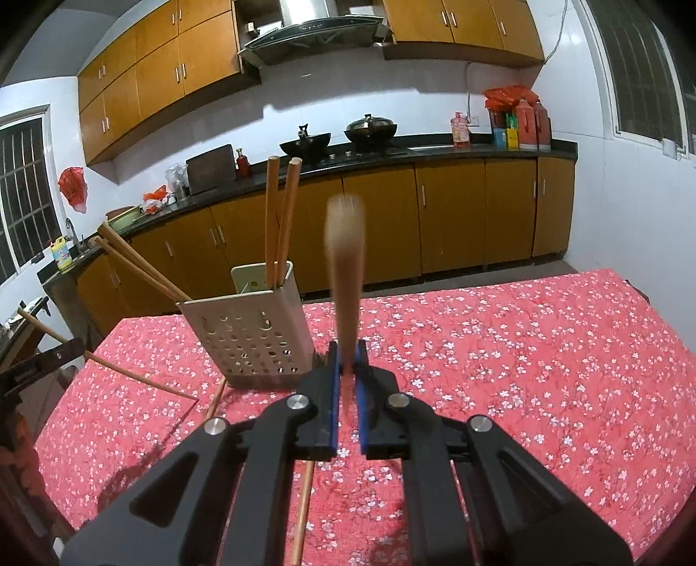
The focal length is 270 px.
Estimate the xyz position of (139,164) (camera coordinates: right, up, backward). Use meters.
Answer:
(-1.832, 1.057, -1.652)

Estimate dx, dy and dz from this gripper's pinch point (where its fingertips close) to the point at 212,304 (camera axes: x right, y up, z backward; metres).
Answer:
(-0.136, 0.016, -0.115)

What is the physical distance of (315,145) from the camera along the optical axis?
53.85 inches

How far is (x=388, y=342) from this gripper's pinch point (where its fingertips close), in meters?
0.239

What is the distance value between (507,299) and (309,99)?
1802mm

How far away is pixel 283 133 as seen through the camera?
1640 mm

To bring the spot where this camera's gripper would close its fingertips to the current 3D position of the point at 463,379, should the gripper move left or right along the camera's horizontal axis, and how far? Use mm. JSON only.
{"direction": "right", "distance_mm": 135}

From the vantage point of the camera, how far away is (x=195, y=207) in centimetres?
133.2

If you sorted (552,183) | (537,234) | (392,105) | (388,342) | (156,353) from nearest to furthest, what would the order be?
(388,342) < (156,353) < (552,183) < (537,234) < (392,105)

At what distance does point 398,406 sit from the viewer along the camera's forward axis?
0.251 feet

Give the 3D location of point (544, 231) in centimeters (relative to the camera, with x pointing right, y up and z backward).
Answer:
(130.0, 34.7, -138.8)

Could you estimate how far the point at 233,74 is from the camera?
3.671ft

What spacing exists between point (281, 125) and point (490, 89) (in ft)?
5.266

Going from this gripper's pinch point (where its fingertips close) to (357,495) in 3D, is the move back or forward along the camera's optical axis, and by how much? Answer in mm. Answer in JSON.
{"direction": "forward", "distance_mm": 55}

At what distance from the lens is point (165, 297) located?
64.88 inches

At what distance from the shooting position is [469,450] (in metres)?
0.061

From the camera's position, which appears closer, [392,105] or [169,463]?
[169,463]

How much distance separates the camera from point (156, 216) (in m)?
1.439

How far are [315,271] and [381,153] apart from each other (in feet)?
2.571

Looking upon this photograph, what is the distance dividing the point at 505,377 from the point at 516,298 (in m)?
0.177

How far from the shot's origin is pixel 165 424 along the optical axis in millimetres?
263

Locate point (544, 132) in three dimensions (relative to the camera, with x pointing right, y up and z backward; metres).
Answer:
(1.368, 1.050, -1.241)

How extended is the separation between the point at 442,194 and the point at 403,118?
2.426ft

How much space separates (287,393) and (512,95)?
212.9 centimetres

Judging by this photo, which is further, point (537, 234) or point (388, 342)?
point (537, 234)

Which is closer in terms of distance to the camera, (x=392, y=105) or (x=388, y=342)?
(x=388, y=342)

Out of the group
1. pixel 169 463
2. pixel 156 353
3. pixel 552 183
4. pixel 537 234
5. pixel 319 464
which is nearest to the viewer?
pixel 169 463
